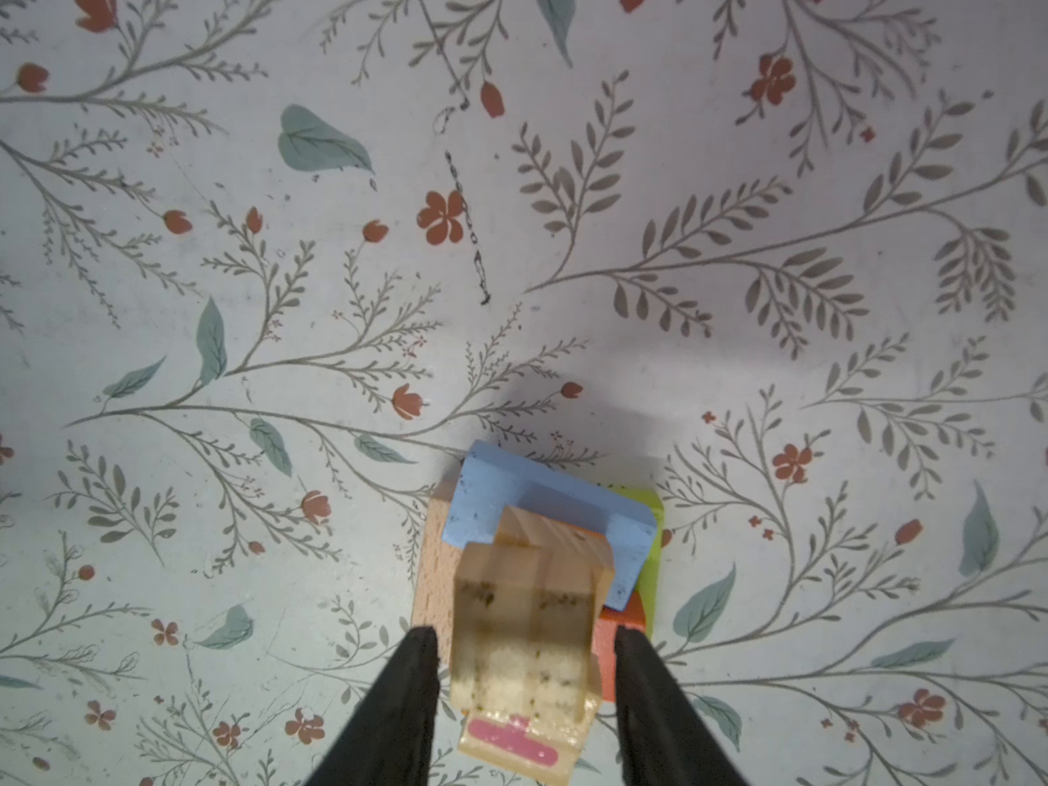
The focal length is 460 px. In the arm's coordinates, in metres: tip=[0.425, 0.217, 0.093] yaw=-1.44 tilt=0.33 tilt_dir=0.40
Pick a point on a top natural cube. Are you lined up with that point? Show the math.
Top natural cube: at (521, 619)
Going straight down, the gripper lands at: (521, 654)
Offset right in the picture ≈ 0.000 m
Offset up in the picture ≈ 0.007 m
Picture right, in the arm's axes = (cos(yaw), sin(yaw)) = (cos(-1.44), sin(-1.44)) = (0.130, -0.991)
Picture up, in the arm's axes = (-sin(yaw), cos(yaw)) = (0.991, 0.130)
Move = offset right × picture right + offset up × picture up = 0.000 × (0.130, -0.991) + 0.007 × (0.991, 0.130) = (0.007, 0.001) m
Goal = tip + move = (0.425, 0.217) + (0.007, 0.001) = (0.432, 0.218) m
Distance to move = √(0.007² + 0.001²) = 0.007 m
Lined up (within 0.02 m)? 0.007 < 0.02, so yes
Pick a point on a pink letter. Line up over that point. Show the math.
Pink letter: at (514, 747)
Going straight down, the gripper lands at: (521, 654)
Offset right in the picture ≈ -0.004 m
Offset up in the picture ≈ -0.038 m
Picture right, in the arm's axes = (cos(yaw), sin(yaw)) = (cos(-1.44), sin(-1.44)) = (0.130, -0.991)
Picture up, in the arm's axes = (-sin(yaw), cos(yaw)) = (0.991, 0.130)
Move = offset right × picture right + offset up × picture up = -0.004 × (0.130, -0.991) + (-0.038) × (0.991, 0.130) = (-0.038, -0.001) m
Goal = tip + move = (0.425, 0.217) + (-0.038, -0.001) = (0.387, 0.216) m
Distance to move = √((-0.038)² + (-0.001)²) = 0.038 m
Lined up to begin with (within 0.02 m)? 0.038 ≥ 0.02, so no
